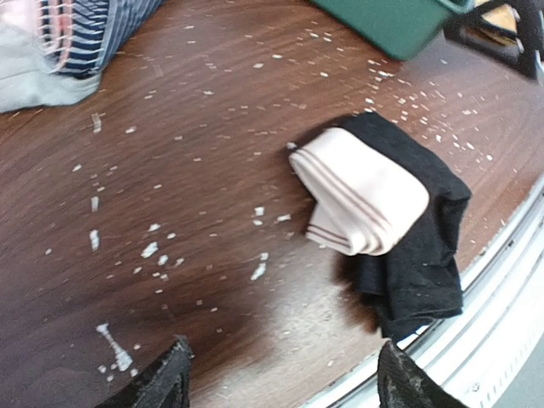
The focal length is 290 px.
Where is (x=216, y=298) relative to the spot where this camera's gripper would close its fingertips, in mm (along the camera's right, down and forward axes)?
(-39, -1, 69)

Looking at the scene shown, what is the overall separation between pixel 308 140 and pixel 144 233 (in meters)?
0.125

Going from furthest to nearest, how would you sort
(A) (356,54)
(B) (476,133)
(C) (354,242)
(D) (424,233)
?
(B) (476,133) > (A) (356,54) > (D) (424,233) > (C) (354,242)

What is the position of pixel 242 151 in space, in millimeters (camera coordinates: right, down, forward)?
(-24, -39, 182)

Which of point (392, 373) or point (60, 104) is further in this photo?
point (60, 104)

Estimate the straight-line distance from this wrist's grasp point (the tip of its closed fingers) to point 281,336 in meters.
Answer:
0.077

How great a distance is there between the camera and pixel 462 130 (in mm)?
238

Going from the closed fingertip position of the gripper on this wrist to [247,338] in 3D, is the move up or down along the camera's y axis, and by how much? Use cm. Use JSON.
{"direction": "down", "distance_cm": 2.5}

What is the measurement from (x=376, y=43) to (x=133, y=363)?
0.317 m

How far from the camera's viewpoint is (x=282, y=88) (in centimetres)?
19.7

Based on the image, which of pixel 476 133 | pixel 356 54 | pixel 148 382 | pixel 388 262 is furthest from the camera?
pixel 476 133

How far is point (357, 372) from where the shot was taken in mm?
173

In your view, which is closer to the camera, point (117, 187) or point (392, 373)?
point (392, 373)

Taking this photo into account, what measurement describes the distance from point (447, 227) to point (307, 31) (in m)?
0.199

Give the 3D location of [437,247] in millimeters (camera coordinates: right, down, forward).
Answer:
(118, 27, 192)

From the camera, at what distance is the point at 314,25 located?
0.218m

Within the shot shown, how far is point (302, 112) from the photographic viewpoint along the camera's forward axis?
19.7 centimetres

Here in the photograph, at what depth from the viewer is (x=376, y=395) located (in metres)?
0.173

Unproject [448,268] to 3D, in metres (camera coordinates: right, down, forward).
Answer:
(0.129, 0.043, 0.190)

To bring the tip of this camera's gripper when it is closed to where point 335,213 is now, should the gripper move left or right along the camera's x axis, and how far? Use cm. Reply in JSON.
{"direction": "right", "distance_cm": 2.9}

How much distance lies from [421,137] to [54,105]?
29.5 centimetres

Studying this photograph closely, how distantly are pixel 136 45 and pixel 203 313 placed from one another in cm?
20.2

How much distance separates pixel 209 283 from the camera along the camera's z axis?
0.163m

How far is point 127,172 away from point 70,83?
0.241 feet

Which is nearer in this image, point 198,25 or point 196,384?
point 196,384

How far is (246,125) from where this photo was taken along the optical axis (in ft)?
0.609

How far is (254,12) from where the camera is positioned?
0.679 ft
